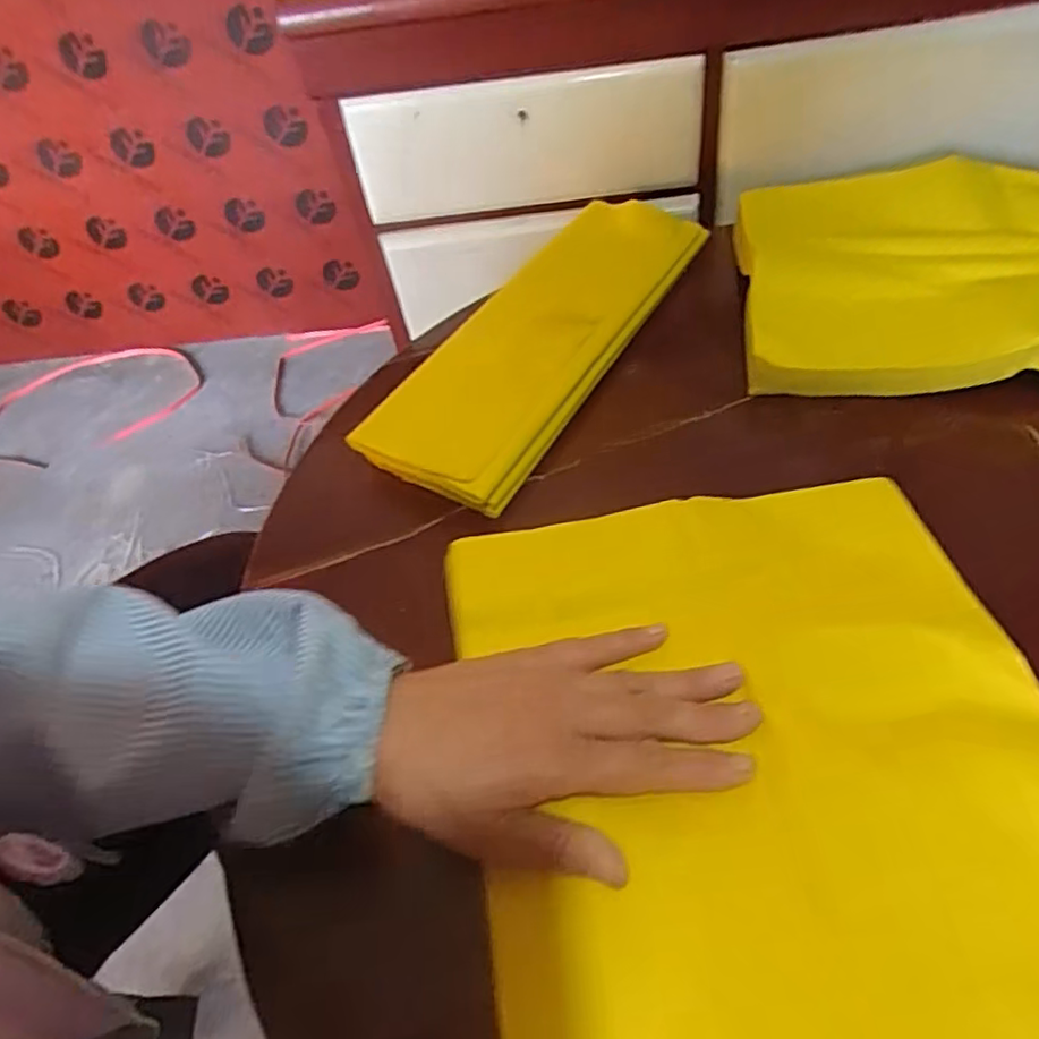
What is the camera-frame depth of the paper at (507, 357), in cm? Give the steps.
Edge pixels: (412, 484), (685, 219)
Real size across the line of sight: about 30.4 cm
Size in the image = sqrt((685 - 412)^2 + (484 - 219)^2) = 380 px
Focal length: about 710 px
Depth = focal length * real size / size in the image = 710 * 30.4 / 380 = 56.8 cm
